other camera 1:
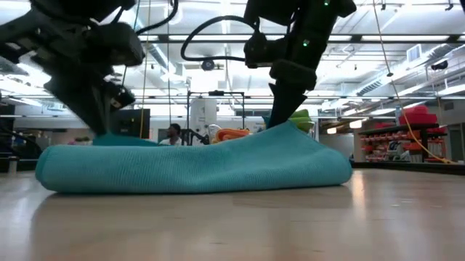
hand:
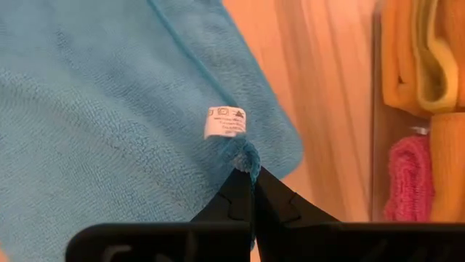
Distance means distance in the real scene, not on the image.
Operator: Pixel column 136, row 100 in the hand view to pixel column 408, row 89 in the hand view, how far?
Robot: 20.3 cm.
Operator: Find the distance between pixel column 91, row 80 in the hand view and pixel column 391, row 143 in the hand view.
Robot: 25.8 cm.
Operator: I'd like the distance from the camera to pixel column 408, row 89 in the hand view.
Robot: 17.9 cm.
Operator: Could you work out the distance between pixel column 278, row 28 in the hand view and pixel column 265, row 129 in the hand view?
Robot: 9.1 cm.
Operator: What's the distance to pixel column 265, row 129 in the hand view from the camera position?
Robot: 17.7 cm.
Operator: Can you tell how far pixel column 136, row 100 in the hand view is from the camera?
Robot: 16.3 cm.
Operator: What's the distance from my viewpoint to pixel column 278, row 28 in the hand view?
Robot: 20.0 cm.
